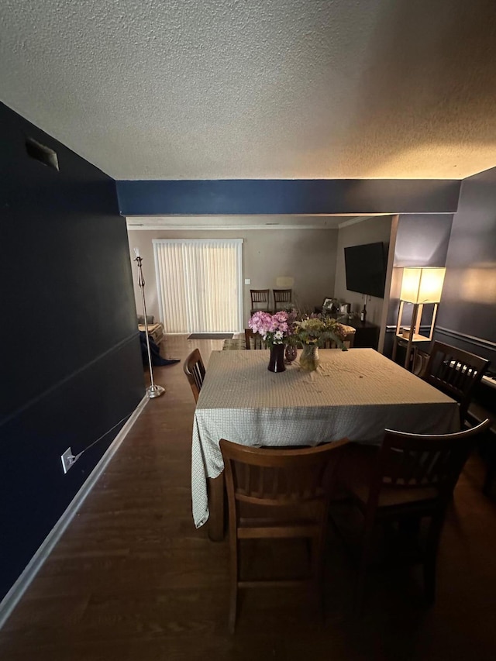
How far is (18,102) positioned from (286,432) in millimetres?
2131

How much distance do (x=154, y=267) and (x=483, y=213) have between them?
5420 millimetres

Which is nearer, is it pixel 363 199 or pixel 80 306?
pixel 80 306

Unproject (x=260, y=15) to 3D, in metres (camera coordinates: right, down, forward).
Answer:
(0.04, -1.00, 0.79)

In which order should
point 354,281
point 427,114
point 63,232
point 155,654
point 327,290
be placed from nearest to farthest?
1. point 155,654
2. point 427,114
3. point 63,232
4. point 354,281
5. point 327,290

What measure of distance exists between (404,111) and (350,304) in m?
3.51

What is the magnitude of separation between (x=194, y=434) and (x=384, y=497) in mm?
955

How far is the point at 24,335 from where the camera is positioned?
1.28 m

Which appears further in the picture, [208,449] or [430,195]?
[430,195]

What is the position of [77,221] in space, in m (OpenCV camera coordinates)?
(-1.21, -0.77, 1.75)

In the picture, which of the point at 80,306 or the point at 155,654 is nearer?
the point at 155,654

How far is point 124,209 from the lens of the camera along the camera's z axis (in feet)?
7.87

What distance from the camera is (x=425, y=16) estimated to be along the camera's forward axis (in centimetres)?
80

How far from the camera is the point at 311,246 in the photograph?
562 centimetres

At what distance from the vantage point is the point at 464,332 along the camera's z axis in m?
2.40

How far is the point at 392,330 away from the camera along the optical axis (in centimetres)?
281

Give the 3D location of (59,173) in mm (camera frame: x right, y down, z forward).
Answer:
(-1210, -1009, 1583)

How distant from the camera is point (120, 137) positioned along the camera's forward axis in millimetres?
1581

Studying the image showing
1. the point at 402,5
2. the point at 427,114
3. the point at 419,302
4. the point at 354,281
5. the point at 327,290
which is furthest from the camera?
the point at 327,290

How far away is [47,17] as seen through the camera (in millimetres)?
775

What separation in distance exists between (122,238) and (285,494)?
2545mm

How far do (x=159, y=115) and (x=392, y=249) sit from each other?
2470 millimetres

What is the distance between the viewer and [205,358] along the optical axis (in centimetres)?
427
